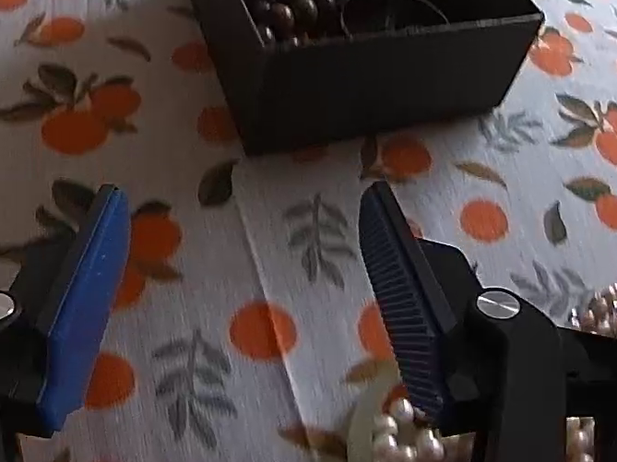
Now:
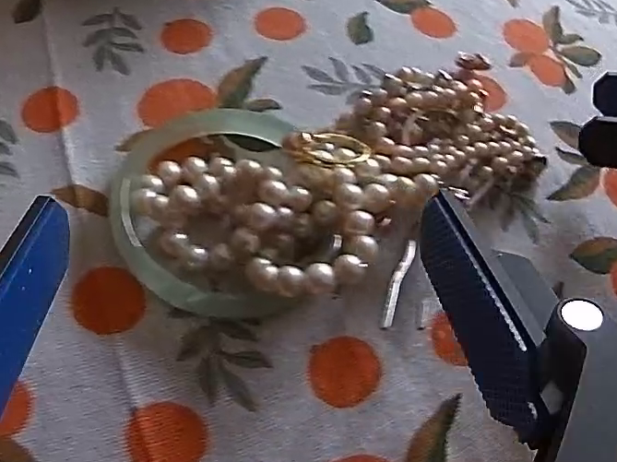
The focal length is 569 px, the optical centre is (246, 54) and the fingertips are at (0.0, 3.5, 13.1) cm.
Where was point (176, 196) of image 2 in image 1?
[421, 448]
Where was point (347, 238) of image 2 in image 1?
out of view
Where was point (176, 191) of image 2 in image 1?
[418, 440]
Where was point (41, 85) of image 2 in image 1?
[247, 297]
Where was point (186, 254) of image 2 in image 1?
out of view
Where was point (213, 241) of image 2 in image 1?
out of view
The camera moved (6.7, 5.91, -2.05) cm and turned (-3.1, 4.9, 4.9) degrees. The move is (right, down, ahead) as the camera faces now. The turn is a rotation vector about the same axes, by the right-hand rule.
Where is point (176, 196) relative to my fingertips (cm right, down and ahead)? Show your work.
In image 1: (421, 448)
Lens distortion: too large to triangulate
Depth: about 15.4 cm
Right of the camera = (x - centre x) * depth / focal length = (176 - 246) * 15.4 / 569 = -1.9 cm
Down from the camera = (y - centre y) * depth / focal length = (196 - 54) * 15.4 / 569 = 3.8 cm
Offset = (right, down, depth) - fingertips = (-1.9, 3.8, 15.4) - (0.0, 3.5, 13.1) = (-1.9, 0.3, 2.3) cm
Between the fingers? no
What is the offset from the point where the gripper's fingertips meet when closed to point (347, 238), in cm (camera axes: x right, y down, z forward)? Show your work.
In image 1: out of view, so can't triangulate
Depth: about 14.3 cm
Right of the camera: about 2.7 cm
Down from the camera: about 4.8 cm
Offset = (right, down, depth) - fingertips = (2.7, 4.8, 14.3) - (0.0, 3.5, 13.1) = (2.7, 1.3, 1.2) cm
Between the fingers? maybe
